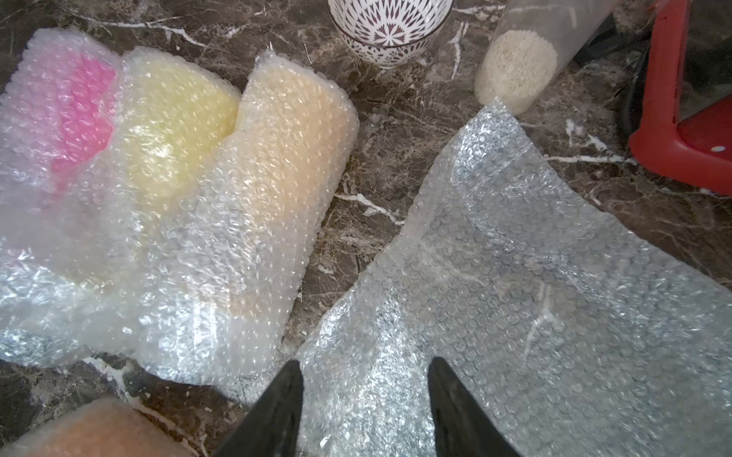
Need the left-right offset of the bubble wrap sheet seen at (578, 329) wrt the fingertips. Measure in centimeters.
17.9 right

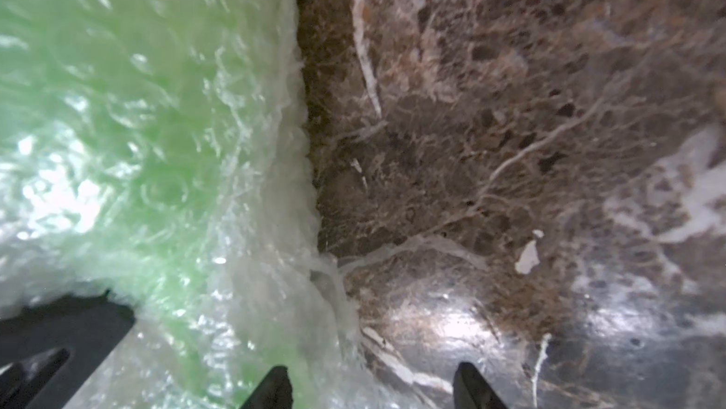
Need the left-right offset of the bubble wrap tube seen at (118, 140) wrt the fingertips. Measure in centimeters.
6.0 left

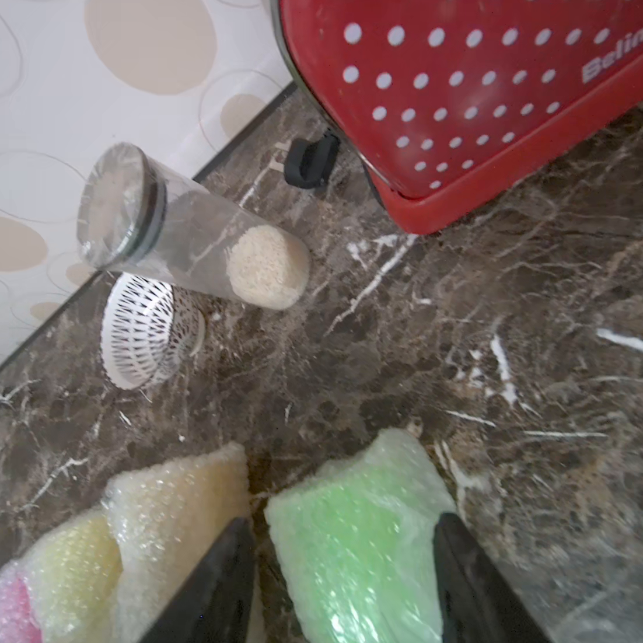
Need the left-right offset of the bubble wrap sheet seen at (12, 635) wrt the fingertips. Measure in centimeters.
29.2 left

